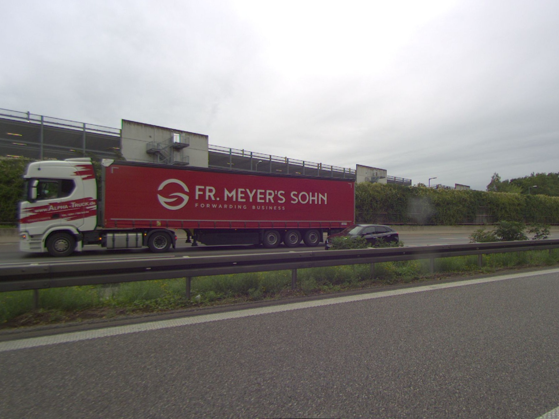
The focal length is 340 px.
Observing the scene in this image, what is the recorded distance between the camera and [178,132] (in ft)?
188

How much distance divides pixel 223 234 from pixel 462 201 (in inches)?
1303

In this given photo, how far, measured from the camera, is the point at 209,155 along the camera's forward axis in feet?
211

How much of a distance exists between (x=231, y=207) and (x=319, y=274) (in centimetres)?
1107

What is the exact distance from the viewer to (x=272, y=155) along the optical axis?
230ft

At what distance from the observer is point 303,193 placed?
64.6 feet

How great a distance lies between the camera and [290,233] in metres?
19.4

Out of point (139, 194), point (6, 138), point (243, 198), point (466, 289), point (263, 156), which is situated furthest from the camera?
point (263, 156)

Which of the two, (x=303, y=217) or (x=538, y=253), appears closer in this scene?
(x=538, y=253)

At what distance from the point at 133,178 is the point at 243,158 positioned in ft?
171

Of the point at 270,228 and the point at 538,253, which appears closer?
the point at 538,253

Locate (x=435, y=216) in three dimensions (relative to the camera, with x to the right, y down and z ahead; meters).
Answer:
(17.64, 0.79, 37.65)

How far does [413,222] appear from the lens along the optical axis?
36223mm

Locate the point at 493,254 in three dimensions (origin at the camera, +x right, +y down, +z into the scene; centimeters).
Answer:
(654, 133, 1010)

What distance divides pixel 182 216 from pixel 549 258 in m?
14.6

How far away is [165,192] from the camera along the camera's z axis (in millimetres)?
16407

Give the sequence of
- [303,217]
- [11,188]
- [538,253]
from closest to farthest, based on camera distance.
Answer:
1. [538,253]
2. [303,217]
3. [11,188]

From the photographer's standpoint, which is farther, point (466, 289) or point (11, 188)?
point (11, 188)

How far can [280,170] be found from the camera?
7141 centimetres

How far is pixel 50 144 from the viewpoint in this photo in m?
55.6

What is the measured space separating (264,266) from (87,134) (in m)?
52.4

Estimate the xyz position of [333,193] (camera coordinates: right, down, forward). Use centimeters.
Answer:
(325, -94, 2059)

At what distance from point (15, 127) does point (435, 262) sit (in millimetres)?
54979
